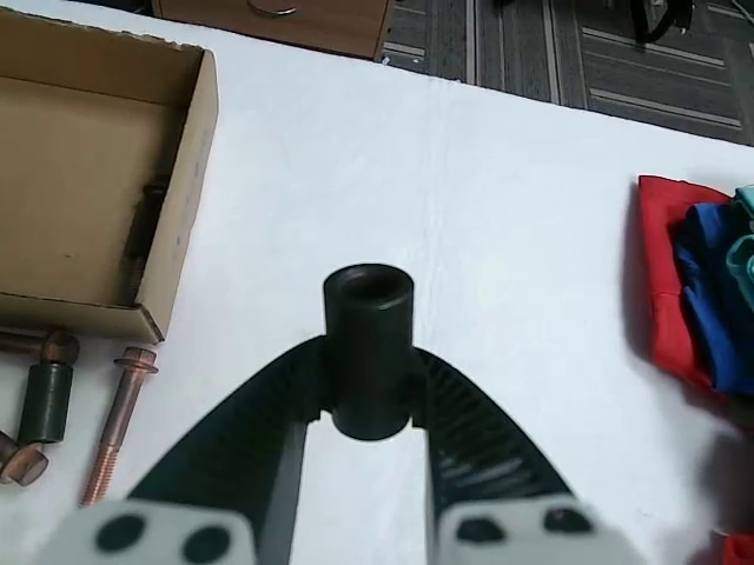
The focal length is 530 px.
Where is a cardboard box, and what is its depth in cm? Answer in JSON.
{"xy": [108, 112], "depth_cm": 31.7}
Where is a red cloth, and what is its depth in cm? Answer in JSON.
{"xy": [666, 199], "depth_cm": 36.5}
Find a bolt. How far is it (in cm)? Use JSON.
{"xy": [137, 361], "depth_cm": 25.3}
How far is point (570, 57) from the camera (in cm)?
151.1
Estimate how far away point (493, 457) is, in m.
0.095
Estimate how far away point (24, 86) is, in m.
0.313
